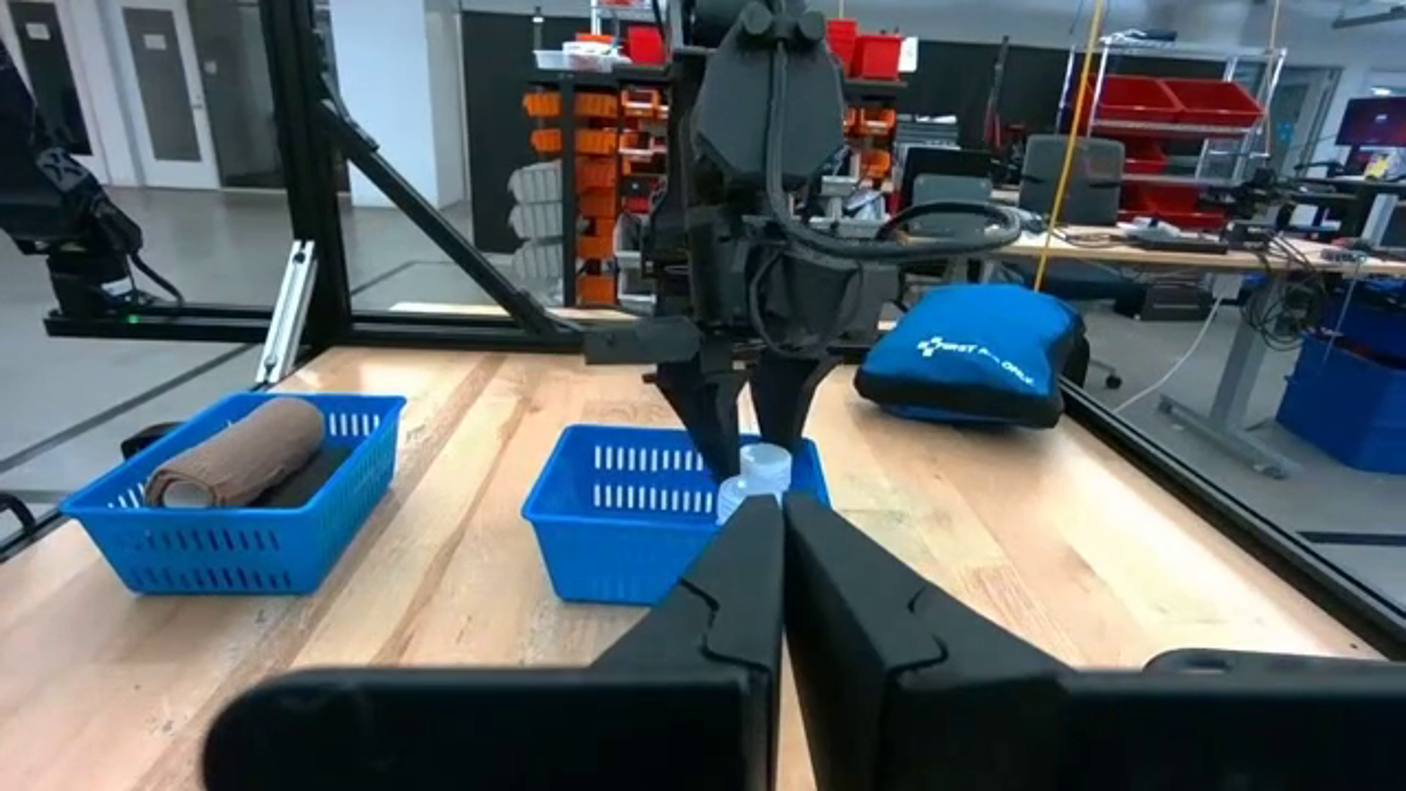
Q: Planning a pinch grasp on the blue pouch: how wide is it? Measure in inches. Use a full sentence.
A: To fit around the blue pouch, the fingers should spread 6.4 inches.
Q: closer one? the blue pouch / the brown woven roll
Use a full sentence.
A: In the comparison between the blue pouch and the brown woven roll, the closer to the camera is the brown woven roll.
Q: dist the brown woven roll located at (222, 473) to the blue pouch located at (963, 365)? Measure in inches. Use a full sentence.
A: Going straight from the brown woven roll located at (222, 473) to the blue pouch located at (963, 365) covers 19.8 inches.
